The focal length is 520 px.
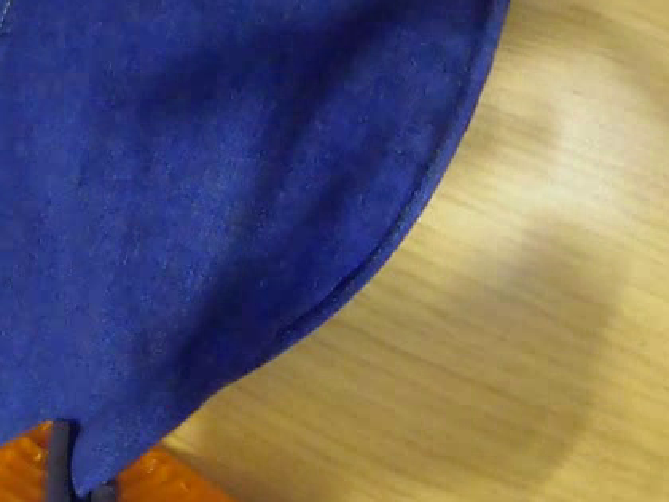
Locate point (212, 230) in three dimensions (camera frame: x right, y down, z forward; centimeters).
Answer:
(-3.0, -0.6, 12.2)

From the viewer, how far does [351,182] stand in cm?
11.5

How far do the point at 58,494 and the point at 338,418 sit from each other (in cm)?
7.1

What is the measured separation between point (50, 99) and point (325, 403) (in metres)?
0.132

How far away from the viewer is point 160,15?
4.95 inches

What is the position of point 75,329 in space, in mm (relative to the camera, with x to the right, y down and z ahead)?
(-72, 27, 132)

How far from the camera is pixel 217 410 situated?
134 mm

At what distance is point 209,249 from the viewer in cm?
12.2

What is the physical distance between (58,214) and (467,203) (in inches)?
4.53

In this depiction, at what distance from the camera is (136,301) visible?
0.127m

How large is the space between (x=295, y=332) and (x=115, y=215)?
2.43 inches

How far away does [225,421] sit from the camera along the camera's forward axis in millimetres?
133

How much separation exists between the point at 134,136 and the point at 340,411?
0.331 ft

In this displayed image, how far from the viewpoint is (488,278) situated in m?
0.120

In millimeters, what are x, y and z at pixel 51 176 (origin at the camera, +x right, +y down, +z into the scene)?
(-85, -26, 135)

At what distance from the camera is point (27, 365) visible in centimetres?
13.5

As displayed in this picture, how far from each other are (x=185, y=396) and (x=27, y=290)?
0.066 m

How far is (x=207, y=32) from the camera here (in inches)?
4.83
